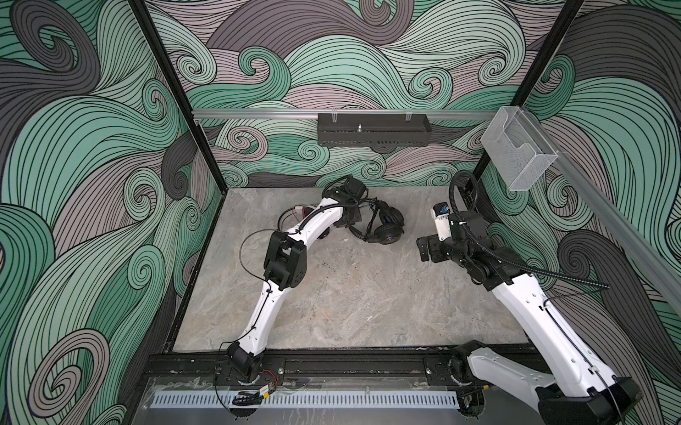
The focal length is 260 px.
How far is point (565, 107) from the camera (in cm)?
77.6
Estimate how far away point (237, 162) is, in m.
1.174
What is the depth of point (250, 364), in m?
0.643
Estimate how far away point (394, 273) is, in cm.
95.9
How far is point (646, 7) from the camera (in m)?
0.570
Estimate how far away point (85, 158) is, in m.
0.584
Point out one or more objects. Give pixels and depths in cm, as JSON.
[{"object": "black base mounting rail", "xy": [349, 373], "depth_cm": 76.1}, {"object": "white slotted cable duct", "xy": [159, 400], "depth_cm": 70.6}]
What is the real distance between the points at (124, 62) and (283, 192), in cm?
70.8
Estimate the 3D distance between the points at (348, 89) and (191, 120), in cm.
60.2
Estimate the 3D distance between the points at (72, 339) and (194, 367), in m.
0.319
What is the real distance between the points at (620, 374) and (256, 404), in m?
0.910
